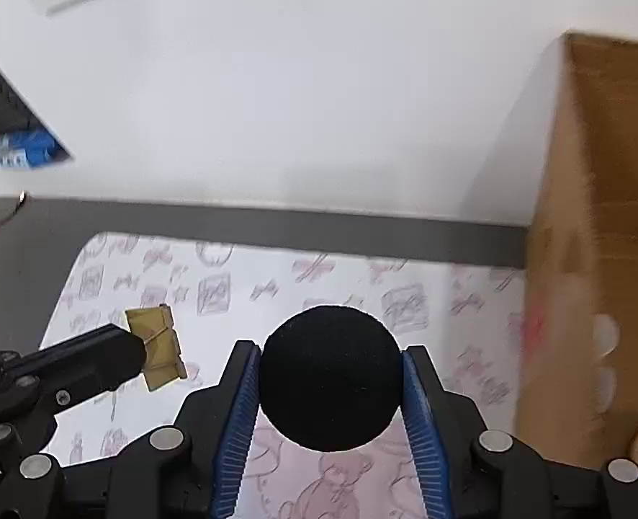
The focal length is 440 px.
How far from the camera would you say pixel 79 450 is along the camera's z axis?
1.328 feet

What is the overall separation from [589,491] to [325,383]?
2.90 inches

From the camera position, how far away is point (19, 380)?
111mm

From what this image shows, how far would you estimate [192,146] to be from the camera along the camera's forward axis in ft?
1.40

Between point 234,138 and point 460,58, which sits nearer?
point 460,58

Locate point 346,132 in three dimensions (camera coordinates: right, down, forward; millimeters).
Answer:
(23, -105, 355)

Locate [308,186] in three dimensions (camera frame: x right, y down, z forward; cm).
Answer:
(-1.0, -7.2, 43.5)

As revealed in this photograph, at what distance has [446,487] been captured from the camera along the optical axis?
71mm

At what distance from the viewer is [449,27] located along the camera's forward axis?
0.24 m

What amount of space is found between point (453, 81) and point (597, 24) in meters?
0.11

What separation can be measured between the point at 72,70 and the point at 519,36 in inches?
15.40

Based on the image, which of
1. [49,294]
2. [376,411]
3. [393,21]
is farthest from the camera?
[49,294]

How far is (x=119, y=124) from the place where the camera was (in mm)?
422

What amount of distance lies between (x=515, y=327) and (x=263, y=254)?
0.26m

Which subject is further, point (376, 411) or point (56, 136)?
point (56, 136)

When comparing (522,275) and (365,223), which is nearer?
(522,275)

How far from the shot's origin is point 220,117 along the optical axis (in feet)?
1.24

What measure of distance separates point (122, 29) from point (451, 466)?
0.37 m

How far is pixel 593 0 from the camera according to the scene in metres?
0.19

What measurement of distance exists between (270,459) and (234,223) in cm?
26.6

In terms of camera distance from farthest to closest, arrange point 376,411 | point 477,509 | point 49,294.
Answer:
point 49,294, point 376,411, point 477,509

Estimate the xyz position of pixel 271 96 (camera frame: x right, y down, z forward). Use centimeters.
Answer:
(-3.8, -13.2, 34.3)

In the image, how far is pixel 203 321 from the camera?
1.441 feet
